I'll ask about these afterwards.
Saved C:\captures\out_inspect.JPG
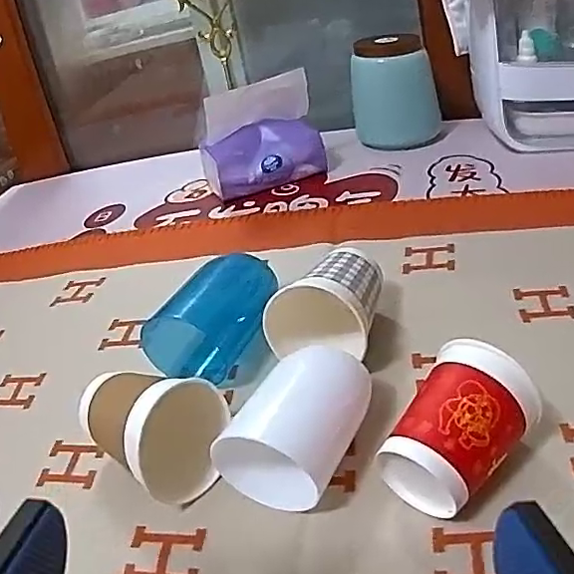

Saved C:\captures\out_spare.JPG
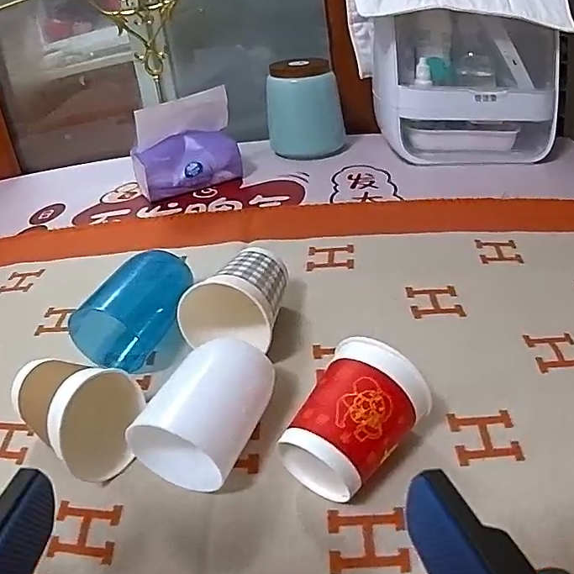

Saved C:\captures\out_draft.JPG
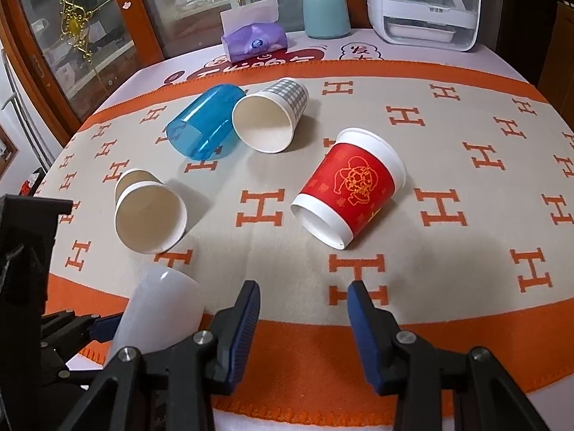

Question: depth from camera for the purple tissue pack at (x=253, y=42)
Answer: Close to 0.459 m.

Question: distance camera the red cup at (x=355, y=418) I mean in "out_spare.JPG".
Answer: The red cup at (x=355, y=418) sits about 0.265 m away.

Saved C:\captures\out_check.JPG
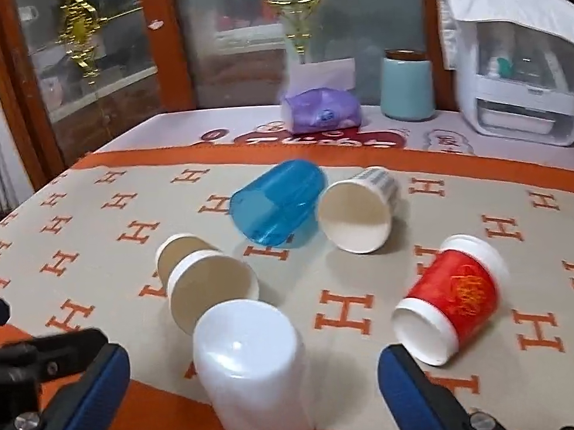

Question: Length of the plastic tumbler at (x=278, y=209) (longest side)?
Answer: 0.111 m, roughly.

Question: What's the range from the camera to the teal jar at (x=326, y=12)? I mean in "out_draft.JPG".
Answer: Depth: 0.456 m.

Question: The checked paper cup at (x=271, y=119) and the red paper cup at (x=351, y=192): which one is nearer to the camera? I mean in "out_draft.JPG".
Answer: the red paper cup

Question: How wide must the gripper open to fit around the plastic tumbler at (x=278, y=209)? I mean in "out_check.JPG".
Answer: That'd be about 0.067 m.

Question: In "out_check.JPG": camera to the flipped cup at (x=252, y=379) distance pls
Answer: Its depth is about 0.147 m.

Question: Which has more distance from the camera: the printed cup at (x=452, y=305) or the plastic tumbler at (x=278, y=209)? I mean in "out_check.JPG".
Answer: That would be the plastic tumbler.

